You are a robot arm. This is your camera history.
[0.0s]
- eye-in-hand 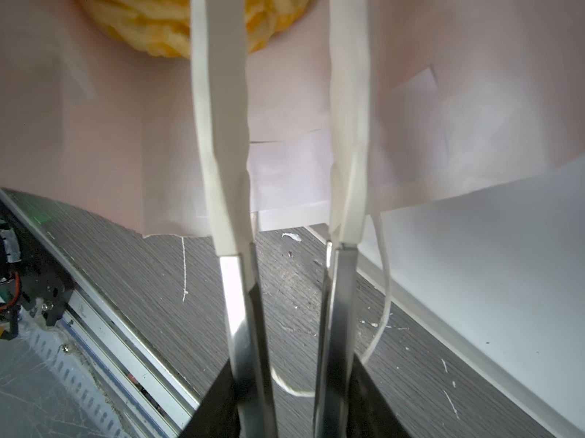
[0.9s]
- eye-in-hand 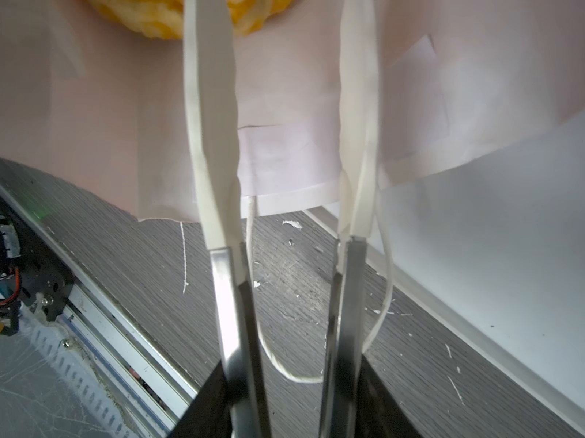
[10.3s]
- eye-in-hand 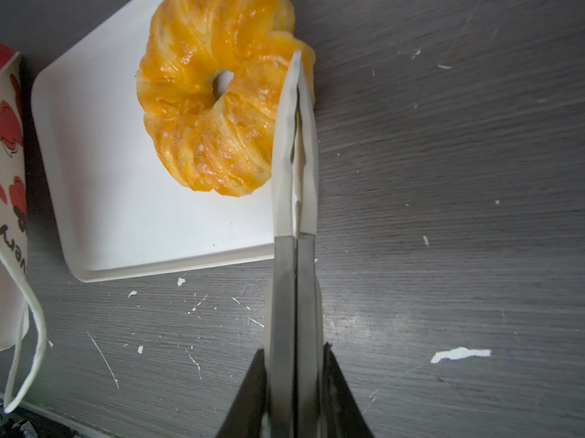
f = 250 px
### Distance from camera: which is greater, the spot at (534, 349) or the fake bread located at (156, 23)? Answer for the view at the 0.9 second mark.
I'd go with the spot at (534, 349).

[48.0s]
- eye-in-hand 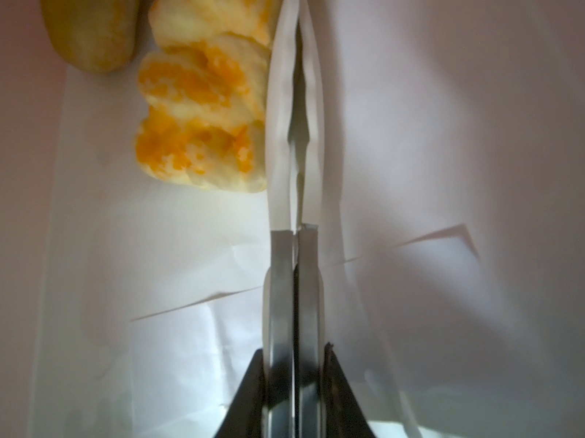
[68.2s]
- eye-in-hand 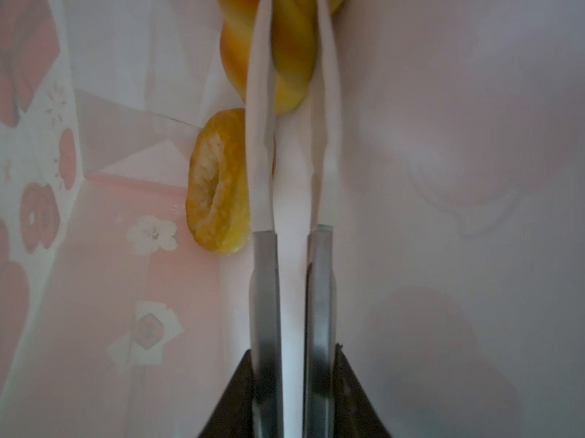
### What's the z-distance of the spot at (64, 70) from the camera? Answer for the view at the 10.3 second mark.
Estimated at 27.1 cm.

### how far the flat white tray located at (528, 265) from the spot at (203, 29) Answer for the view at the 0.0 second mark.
They're about 20.0 cm apart.

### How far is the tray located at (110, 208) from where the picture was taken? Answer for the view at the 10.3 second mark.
It's about 26.7 cm away.

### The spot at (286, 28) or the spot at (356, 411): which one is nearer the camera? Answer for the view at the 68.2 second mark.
Pretty sure it's the spot at (356, 411).

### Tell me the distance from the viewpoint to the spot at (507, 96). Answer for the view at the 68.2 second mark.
Maybe 8.7 cm.

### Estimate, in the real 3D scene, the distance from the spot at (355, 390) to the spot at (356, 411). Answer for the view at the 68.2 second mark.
Estimated: 0.7 cm.

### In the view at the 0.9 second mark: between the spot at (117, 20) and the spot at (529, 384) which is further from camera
The spot at (529, 384), it's more distant.

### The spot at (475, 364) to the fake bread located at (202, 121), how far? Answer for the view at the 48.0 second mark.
Roughly 15.0 cm in a straight line.

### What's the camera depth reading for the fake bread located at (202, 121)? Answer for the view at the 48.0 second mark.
It's roughly 11.5 cm from the lens.

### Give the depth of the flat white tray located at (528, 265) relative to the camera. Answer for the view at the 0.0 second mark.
About 14.8 cm from the camera.

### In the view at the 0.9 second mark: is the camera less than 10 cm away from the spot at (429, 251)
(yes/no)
no

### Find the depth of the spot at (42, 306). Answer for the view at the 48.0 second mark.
Estimated at 20.0 cm.

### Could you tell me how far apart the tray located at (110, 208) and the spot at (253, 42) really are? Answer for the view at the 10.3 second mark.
It comes to 22.9 cm.

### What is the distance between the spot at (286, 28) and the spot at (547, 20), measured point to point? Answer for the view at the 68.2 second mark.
Estimated: 8.8 cm.

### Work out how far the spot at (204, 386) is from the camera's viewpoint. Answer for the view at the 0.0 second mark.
Close to 23.4 cm.

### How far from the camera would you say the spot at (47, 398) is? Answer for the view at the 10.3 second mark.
About 37.2 cm.

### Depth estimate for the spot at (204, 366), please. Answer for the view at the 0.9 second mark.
It's about 23.2 cm away.

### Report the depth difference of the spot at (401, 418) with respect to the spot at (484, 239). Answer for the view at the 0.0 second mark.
2.8 cm behind.

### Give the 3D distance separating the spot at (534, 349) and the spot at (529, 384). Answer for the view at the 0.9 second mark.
2.3 cm or so.

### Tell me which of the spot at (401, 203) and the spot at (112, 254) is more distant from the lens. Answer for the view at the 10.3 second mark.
Farther: the spot at (112, 254)

